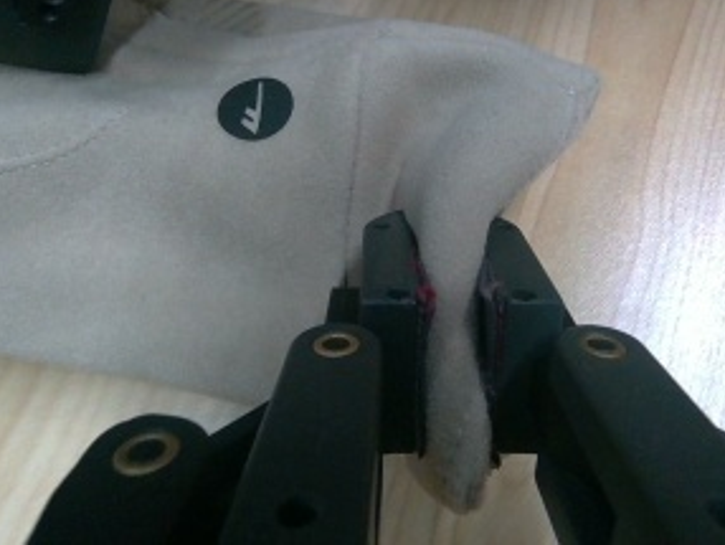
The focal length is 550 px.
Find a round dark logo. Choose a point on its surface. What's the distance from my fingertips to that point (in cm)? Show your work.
Where the fingertips would meet: at (432, 277), depth ≈ 11.4 cm
Round dark logo: at (257, 102), depth ≈ 12.9 cm
Forward = object depth - fingertip depth = 12.9 - 11.4 = 1.5 cm
Right of the fingertips ≈ -4.0 cm
Down from the fingertips ≈ -4.0 cm
Total distance = √(forward² + right² + down²) = √(1.5² + (-4.0)² + (-4.0)²) = 5.9 cm
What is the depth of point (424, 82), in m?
0.126
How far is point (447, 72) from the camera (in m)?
0.127
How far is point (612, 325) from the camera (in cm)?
11.6
